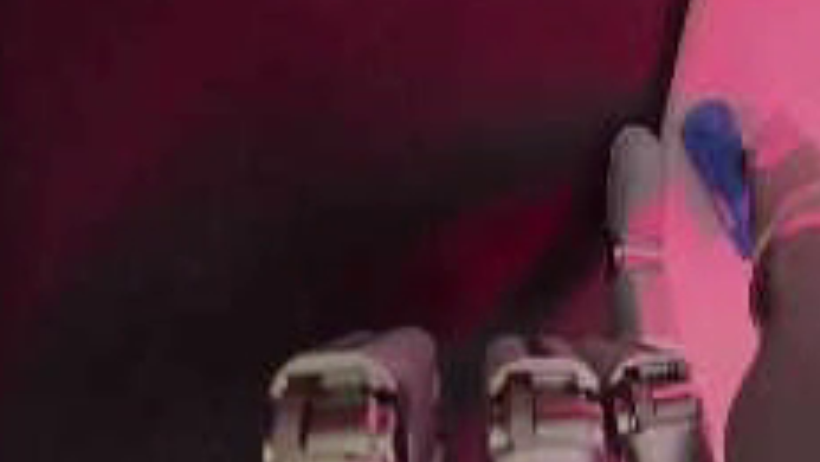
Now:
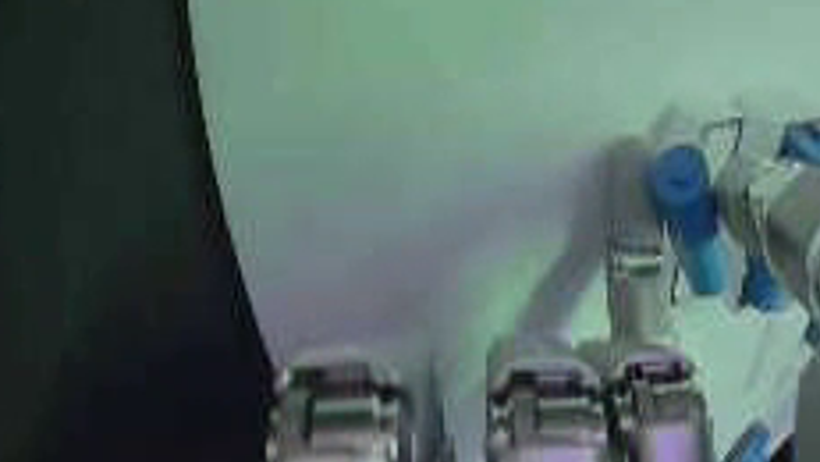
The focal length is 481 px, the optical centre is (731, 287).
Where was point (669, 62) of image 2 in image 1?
out of view
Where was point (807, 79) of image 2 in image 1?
out of view
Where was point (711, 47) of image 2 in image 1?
out of view
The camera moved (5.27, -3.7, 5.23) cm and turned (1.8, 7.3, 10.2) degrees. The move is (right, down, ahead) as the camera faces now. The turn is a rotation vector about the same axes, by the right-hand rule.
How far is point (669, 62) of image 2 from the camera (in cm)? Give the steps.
In image 1: out of view, so can't triangulate
Depth ≈ 12.9 cm
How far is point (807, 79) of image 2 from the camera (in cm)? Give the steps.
In image 1: out of view, so can't triangulate
Depth ≈ 18.9 cm
